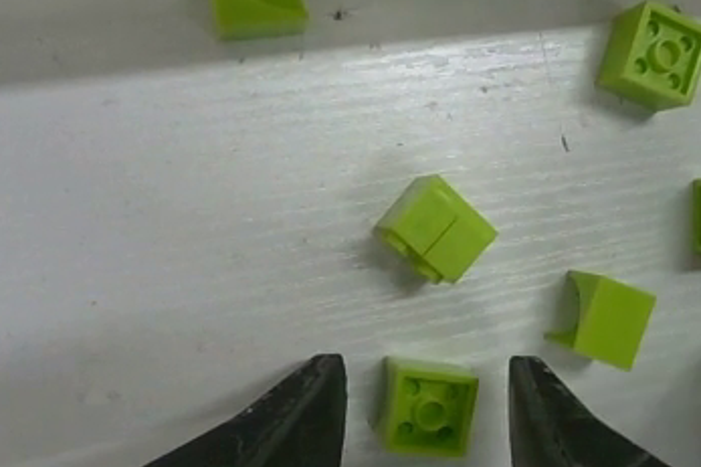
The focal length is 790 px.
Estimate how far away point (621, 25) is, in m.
0.16
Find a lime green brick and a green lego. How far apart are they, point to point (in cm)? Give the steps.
Lime green brick: pixel (613, 310), depth ≈ 15.4 cm
Green lego: pixel (657, 47), depth ≈ 15.3 cm
Difference in the image plane ≈ 5.2 cm
Depth difference = 15.4 - 15.3 = 0.1 cm
Total distance = sqrt(difference in the image plane^2 + depth difference^2) = sqrt(5.2^2 + 0.1^2) = 5.2 cm
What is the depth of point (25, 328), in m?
0.14
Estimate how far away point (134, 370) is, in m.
0.14
